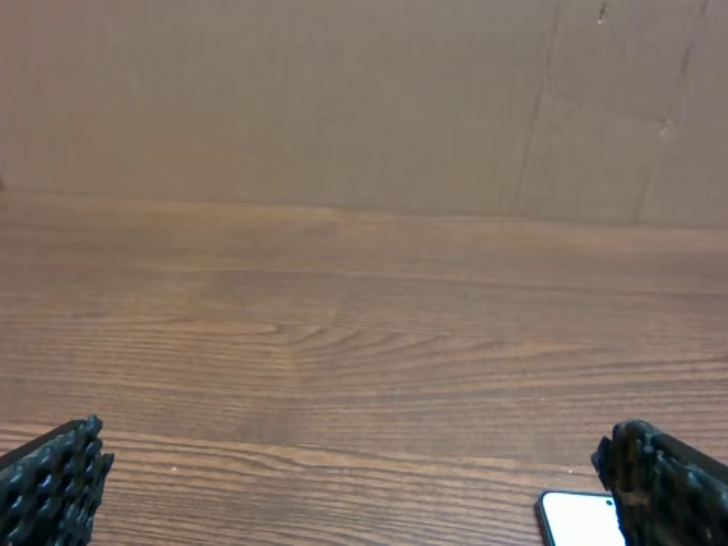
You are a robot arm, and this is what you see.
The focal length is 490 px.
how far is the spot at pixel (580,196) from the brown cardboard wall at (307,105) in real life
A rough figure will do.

Roughly 0.35 meters

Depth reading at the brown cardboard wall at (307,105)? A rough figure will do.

Roughly 0.57 meters

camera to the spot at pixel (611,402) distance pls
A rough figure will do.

Roughly 0.35 meters

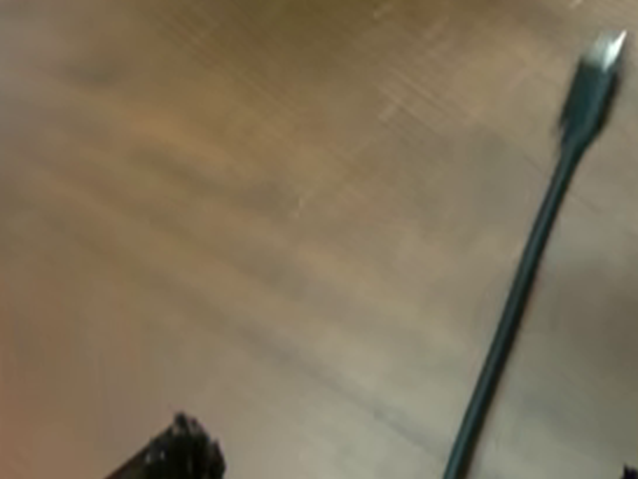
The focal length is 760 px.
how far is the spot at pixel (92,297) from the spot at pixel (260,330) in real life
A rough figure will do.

Roughly 0.07 meters

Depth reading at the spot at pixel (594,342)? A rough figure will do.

Roughly 0.20 meters

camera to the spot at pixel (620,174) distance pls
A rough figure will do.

Roughly 0.19 meters

